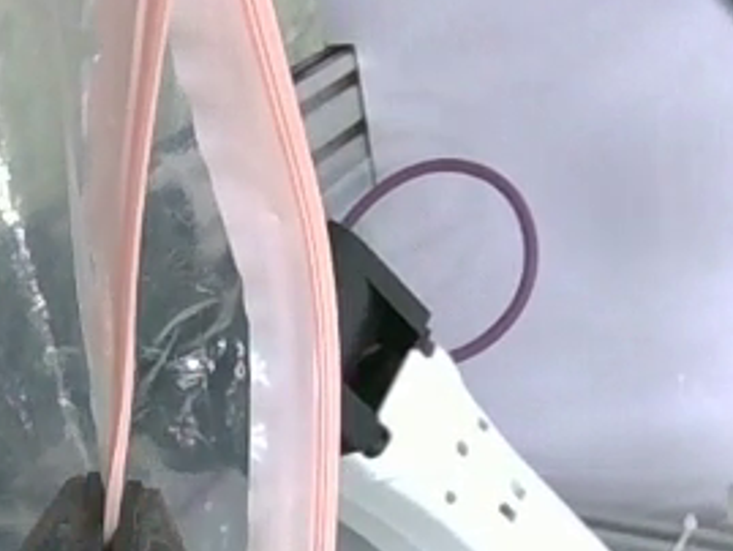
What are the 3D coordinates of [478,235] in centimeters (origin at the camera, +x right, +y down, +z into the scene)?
(6.2, -2.2, 71.2)

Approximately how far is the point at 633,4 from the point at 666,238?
12.7 cm

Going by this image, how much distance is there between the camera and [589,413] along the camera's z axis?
2.410ft

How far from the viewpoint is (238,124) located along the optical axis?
0.16m

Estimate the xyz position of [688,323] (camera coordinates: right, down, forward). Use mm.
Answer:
(172, 28, 680)

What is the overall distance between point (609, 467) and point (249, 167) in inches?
24.44

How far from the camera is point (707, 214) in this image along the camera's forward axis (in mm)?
647

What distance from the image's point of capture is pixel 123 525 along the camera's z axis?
0.12 meters

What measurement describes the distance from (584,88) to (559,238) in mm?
89

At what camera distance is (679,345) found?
68.9 cm

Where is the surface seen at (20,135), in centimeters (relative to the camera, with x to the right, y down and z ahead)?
(-12.7, -5.2, 42.2)

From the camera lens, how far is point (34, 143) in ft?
1.39

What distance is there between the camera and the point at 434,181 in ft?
2.32

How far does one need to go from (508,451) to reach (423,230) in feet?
0.98

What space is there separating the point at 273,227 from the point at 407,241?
1.871ft

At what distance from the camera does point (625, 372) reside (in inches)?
28.10

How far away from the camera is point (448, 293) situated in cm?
74.0
